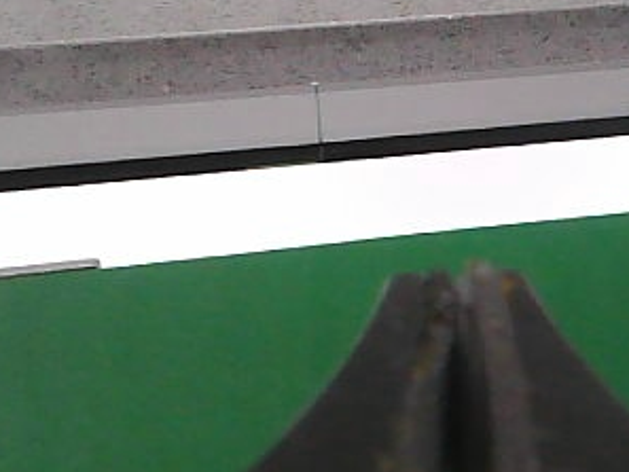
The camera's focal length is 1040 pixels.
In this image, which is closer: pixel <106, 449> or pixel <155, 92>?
Pixel <106, 449>
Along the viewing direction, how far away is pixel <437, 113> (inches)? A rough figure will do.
25 in
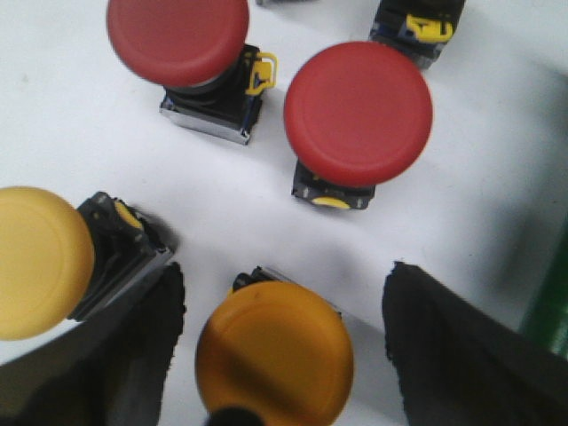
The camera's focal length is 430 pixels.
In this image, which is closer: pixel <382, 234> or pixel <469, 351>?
Pixel <469, 351>
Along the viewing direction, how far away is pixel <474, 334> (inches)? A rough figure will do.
3 in
